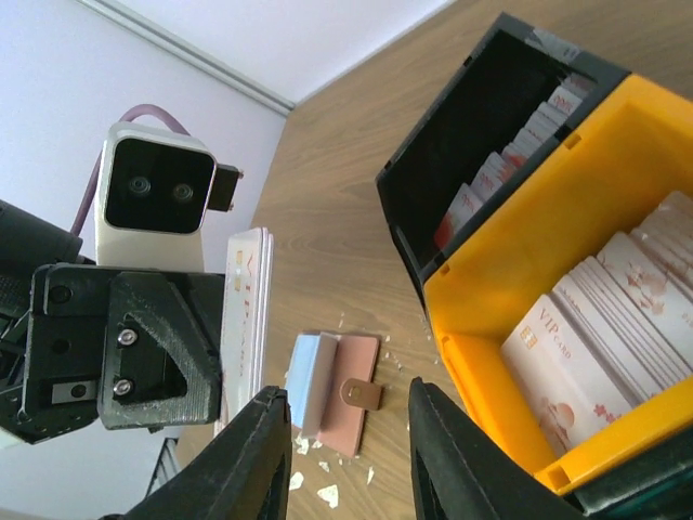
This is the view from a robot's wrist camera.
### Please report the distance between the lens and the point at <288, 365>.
~51.9cm.

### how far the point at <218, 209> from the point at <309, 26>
~54.0cm.

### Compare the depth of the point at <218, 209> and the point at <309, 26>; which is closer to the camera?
The point at <218, 209>.

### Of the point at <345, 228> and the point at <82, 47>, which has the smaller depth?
The point at <345, 228>.

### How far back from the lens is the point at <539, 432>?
~22.8cm.

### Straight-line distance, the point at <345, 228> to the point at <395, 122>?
~13.6cm.

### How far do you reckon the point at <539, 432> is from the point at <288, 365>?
~34.2cm.

